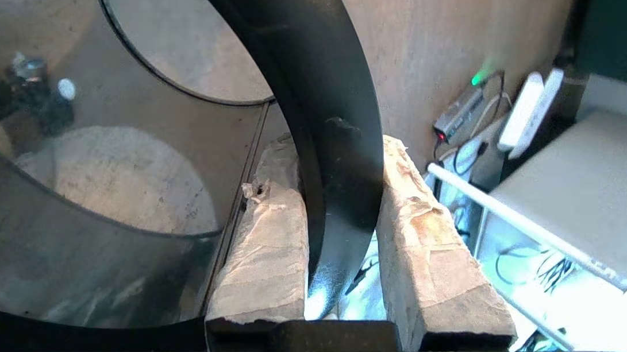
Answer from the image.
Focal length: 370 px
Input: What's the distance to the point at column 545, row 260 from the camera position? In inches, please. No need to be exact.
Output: Looks like 61 inches.
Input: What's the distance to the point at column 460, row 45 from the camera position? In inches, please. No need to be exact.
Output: Looks like 51 inches.
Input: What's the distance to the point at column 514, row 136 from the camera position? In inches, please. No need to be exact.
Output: Looks like 64 inches.
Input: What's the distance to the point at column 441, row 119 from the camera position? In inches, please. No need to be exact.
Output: Looks like 56 inches.
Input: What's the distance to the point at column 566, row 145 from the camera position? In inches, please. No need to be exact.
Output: Looks like 69 inches.
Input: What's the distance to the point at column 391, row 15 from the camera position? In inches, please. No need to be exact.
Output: Looks like 43 inches.
